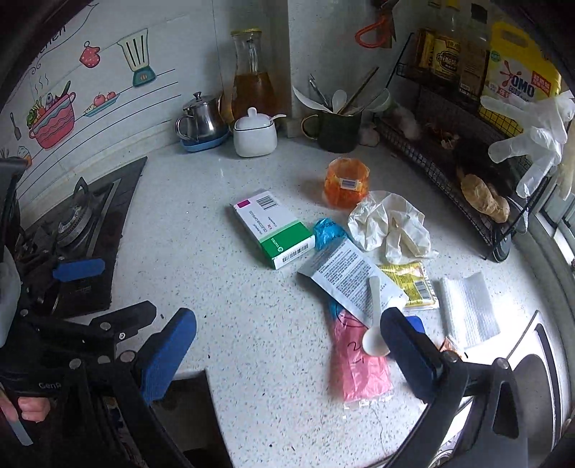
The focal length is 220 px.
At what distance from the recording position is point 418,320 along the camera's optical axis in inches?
7.08

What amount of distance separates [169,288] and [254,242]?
121 millimetres

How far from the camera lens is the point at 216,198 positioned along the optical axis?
1.054ft

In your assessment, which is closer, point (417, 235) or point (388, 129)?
point (417, 235)

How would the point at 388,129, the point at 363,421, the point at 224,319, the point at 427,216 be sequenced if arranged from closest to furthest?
the point at 363,421, the point at 224,319, the point at 427,216, the point at 388,129

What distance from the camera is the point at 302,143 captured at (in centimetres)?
42.3

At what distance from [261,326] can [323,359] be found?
6.9 cm

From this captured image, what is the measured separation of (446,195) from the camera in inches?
12.75

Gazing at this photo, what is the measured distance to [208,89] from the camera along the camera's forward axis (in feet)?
1.338

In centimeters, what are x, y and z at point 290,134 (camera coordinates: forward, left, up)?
(43.0, -0.1, 24.2)

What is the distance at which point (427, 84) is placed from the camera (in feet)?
0.906

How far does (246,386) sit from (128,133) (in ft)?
2.029

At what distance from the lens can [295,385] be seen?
168mm

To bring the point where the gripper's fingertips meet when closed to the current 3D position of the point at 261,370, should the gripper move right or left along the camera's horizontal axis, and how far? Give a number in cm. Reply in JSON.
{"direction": "left", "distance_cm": 2.8}

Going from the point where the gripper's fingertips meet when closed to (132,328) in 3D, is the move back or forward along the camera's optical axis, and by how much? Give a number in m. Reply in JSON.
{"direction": "back", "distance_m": 0.036}

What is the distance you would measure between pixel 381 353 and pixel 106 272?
36.2 cm

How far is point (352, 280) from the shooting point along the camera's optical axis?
209mm

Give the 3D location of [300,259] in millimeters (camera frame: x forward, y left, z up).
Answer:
(252, -12, -16)

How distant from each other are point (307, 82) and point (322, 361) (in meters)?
0.467

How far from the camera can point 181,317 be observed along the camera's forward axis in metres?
0.092

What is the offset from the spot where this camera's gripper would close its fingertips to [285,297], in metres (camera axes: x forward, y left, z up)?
(0.093, 0.006, -0.018)

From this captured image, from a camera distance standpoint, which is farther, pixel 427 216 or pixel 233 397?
pixel 427 216

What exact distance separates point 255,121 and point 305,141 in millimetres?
129

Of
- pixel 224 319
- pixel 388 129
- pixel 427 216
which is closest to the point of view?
pixel 224 319

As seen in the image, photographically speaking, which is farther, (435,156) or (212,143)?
(212,143)

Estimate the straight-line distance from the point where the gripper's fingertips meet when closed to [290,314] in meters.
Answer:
0.089

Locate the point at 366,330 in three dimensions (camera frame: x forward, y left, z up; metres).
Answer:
(0.185, -0.072, -0.079)
